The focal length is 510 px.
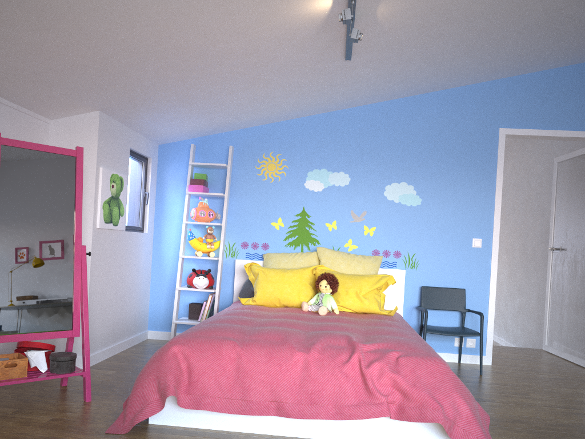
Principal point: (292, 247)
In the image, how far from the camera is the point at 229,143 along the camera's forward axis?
4.75 m

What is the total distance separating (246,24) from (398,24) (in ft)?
3.10

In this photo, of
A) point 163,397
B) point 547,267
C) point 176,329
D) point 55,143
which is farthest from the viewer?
point 547,267

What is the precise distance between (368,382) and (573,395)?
211 cm

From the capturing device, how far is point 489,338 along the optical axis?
454 cm

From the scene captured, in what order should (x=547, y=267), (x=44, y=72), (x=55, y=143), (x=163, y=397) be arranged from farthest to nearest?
(x=547, y=267) > (x=55, y=143) > (x=44, y=72) > (x=163, y=397)

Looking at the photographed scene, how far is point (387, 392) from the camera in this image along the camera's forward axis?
2463 mm

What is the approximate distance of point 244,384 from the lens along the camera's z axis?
8.31 feet

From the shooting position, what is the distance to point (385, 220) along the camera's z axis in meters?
4.63

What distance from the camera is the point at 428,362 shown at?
2563 mm

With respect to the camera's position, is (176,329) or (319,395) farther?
(176,329)

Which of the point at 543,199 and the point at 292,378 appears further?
the point at 543,199

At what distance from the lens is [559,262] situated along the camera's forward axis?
524 centimetres

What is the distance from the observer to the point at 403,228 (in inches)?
182

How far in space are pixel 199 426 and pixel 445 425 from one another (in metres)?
1.22

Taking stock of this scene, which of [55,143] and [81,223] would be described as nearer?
[81,223]

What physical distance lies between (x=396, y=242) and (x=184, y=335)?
8.03ft

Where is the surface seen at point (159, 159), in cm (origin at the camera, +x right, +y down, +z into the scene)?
(-126, -83, 481)

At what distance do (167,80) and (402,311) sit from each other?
108 inches

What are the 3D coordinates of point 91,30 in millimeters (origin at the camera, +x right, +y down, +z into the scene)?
(-983, -1060, 2469)

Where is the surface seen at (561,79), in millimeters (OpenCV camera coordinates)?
(2396, -1490, 4500)

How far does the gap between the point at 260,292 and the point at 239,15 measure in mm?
2113

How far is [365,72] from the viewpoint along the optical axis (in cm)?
377
